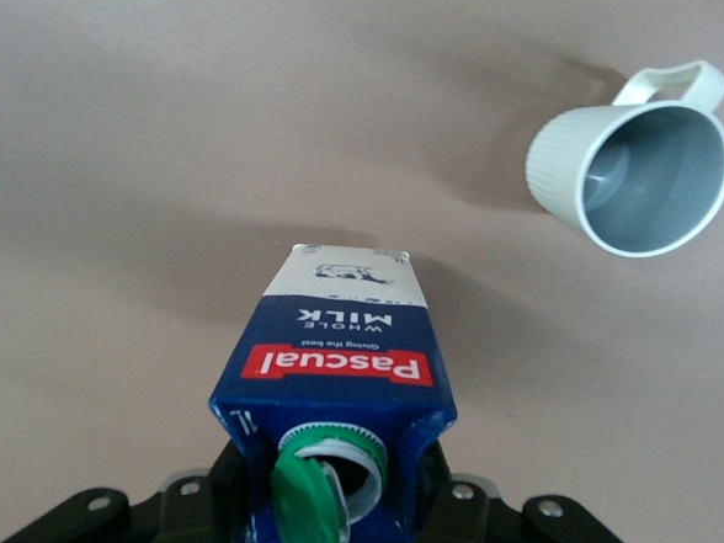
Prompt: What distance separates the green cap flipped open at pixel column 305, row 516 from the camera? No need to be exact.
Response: About 11 centimetres.

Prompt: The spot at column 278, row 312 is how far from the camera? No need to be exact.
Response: About 17 centimetres.

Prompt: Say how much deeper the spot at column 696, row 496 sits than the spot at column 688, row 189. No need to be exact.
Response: About 16 centimetres.

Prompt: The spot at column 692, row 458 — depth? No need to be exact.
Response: About 42 centimetres.

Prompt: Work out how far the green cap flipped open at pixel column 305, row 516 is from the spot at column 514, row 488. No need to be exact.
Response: About 38 centimetres.

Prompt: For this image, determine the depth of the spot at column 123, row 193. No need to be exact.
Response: About 35 centimetres.

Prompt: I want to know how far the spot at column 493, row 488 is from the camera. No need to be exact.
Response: About 42 centimetres.

